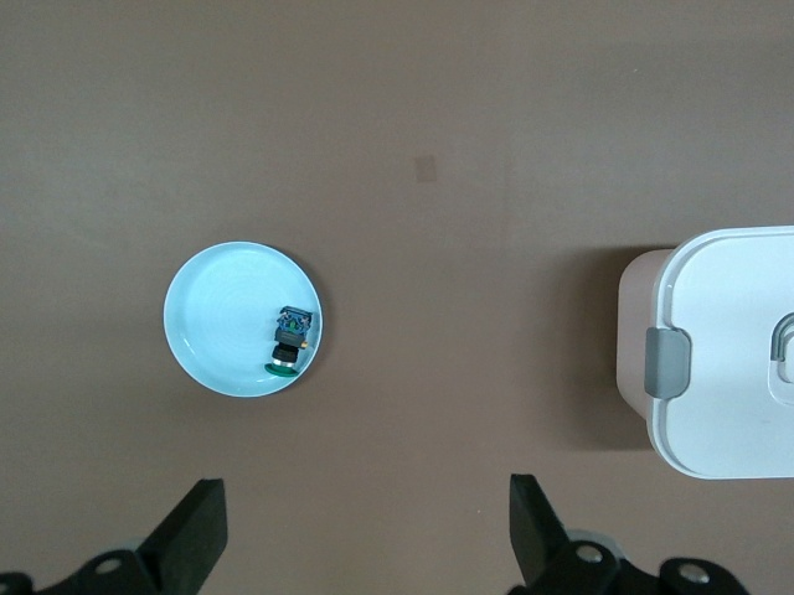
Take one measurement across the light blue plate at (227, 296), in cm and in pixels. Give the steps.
Physical size ~ 18.3 cm
Edges: (189, 373), (297, 265)
Apparent size = sqrt((297 - 189)**2 + (373 - 265)**2) = 153 px
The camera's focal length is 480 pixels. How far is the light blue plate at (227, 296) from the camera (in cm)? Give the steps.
Distance from the camera = focal length * physical size / apparent size = 480 * 18.3 / 153 = 57.4 cm
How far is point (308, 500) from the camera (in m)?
0.607
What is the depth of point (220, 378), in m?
0.579
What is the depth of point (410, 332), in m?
0.580
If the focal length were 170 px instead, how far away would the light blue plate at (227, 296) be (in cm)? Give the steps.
Distance from the camera = focal length * physical size / apparent size = 170 * 18.3 / 153 = 20.3 cm
